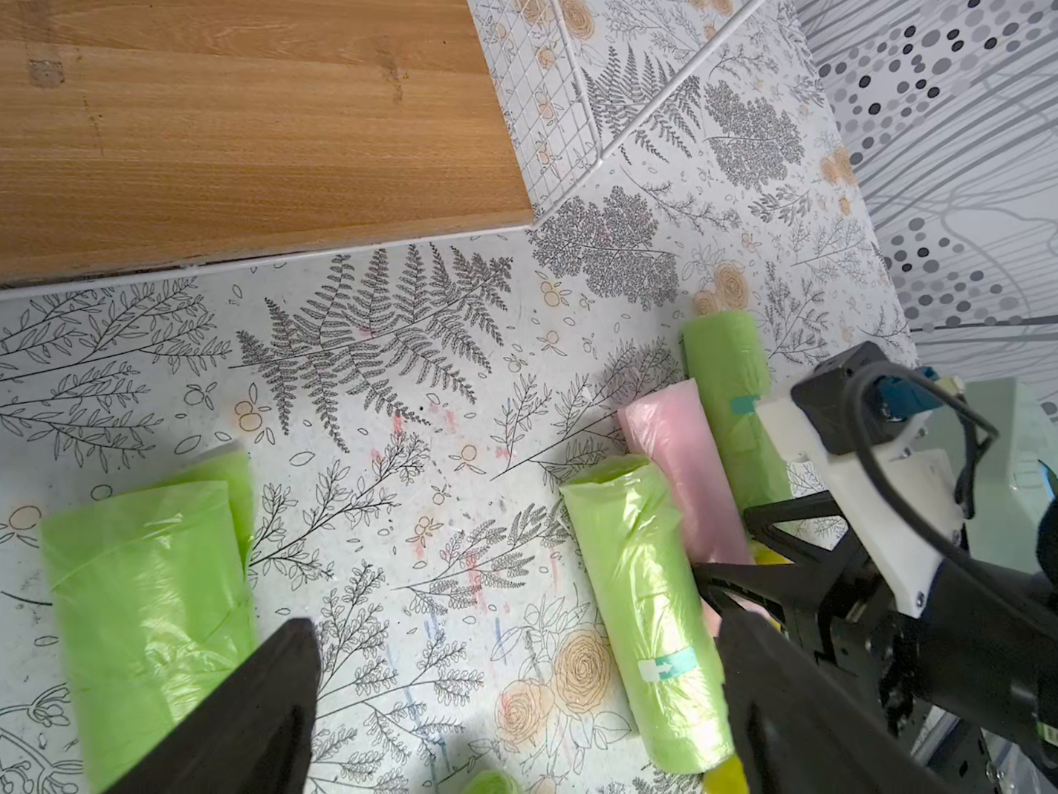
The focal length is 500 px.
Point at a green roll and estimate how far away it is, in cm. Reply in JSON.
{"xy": [617, 498], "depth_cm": 25.8}
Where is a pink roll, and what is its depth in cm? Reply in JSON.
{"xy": [662, 424], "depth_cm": 29.3}
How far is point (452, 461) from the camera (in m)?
0.27
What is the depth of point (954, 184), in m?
0.55
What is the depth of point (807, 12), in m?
0.64
